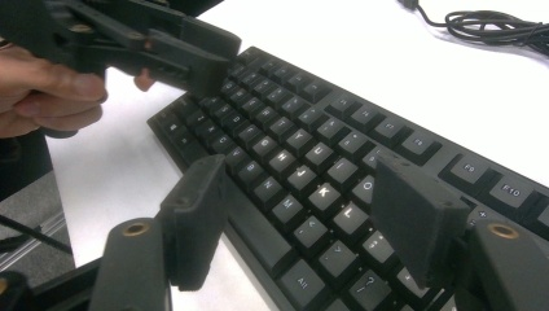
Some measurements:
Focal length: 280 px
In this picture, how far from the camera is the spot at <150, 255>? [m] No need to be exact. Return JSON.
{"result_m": 0.06}
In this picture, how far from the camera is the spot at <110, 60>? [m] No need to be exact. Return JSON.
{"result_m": 0.14}
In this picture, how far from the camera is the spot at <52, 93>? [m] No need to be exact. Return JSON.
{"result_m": 0.17}
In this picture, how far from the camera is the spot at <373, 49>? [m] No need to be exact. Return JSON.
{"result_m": 0.26}
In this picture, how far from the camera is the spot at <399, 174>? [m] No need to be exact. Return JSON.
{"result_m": 0.08}
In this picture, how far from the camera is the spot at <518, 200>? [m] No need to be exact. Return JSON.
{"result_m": 0.13}
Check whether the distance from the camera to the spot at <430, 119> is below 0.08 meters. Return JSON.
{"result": false}
